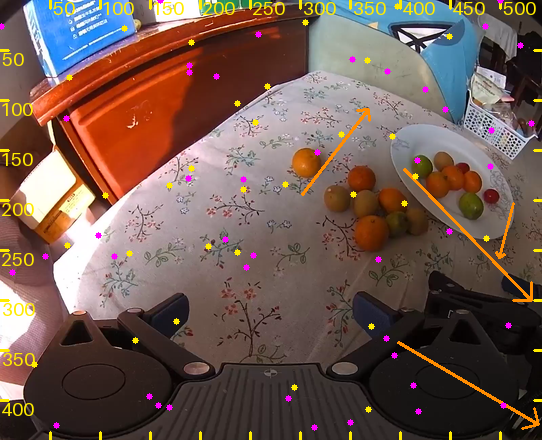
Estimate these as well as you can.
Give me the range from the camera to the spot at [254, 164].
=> About 303 mm
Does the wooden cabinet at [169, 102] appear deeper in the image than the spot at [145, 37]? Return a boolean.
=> True
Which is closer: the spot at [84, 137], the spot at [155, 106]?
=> The spot at [84, 137]
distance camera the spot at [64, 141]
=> About 275 mm
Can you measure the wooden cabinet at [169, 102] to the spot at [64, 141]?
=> About 194 mm
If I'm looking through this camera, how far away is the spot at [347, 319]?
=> About 194 mm
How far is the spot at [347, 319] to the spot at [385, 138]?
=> About 266 mm
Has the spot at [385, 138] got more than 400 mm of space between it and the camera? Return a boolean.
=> False
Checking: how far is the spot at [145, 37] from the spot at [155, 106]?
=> About 97 mm
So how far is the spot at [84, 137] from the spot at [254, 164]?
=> About 212 mm
